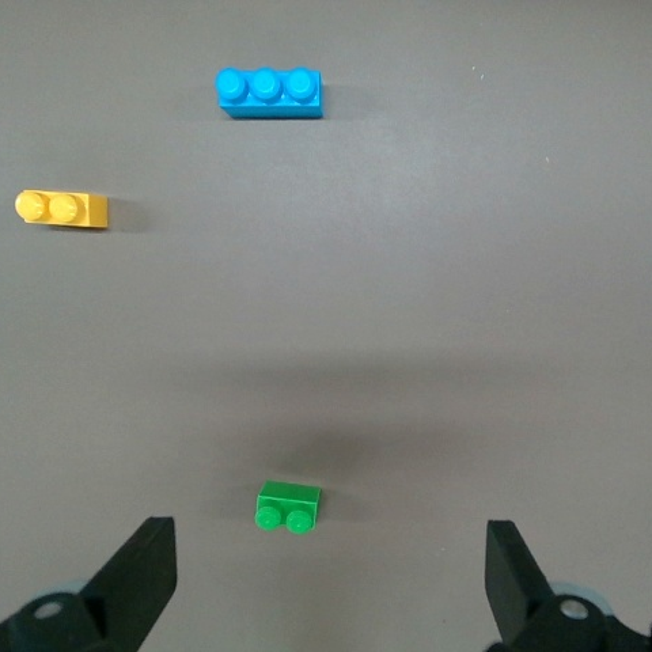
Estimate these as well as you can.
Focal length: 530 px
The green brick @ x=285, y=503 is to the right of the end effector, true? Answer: no
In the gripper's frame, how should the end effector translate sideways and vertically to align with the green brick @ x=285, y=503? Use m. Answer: left by 0.074 metres and down by 0.147 metres
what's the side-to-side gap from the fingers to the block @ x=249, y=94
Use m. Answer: left by 0.098 metres
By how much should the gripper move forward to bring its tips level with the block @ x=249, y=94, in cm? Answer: roughly 34.0 centimetres
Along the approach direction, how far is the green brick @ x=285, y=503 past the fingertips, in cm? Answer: roughly 36.6 centimetres
